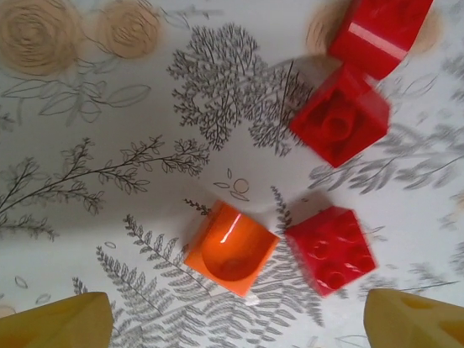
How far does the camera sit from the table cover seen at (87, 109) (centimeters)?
15.0

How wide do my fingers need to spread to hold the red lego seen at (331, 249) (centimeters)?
3.1

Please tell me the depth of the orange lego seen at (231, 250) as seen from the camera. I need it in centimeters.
15.0

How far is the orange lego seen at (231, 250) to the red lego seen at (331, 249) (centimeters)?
4.6

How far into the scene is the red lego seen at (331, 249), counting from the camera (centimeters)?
14.9

